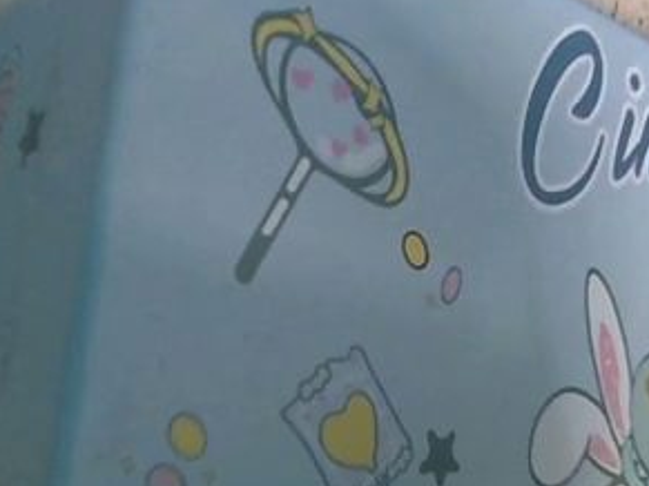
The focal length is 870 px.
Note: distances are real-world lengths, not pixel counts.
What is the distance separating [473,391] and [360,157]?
0.03 meters

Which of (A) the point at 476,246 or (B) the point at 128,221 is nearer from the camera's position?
(B) the point at 128,221

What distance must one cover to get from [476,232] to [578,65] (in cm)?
2.8

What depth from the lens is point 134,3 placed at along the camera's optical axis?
70mm

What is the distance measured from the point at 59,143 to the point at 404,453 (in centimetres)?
4.5

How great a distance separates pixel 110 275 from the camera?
0.221ft

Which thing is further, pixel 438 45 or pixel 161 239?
pixel 438 45

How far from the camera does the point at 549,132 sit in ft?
0.34

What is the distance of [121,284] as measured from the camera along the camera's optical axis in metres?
0.07

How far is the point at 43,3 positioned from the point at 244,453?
50 mm

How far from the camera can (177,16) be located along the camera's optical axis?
72 millimetres

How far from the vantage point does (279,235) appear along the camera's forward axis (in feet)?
0.26

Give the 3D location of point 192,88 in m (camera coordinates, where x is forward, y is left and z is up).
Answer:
(0.072, 0.011, 0.013)

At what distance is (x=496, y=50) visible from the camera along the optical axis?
97 mm

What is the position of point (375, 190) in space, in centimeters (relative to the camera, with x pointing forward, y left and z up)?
(8.5, -0.5, 0.5)

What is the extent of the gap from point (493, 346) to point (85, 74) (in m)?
0.05

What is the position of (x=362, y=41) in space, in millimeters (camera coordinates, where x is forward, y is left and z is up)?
(84, -4, 19)

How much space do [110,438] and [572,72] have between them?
0.07 m

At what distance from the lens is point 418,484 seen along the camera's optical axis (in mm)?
88

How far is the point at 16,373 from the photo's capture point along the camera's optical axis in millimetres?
74

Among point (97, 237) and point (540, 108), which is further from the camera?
point (540, 108)
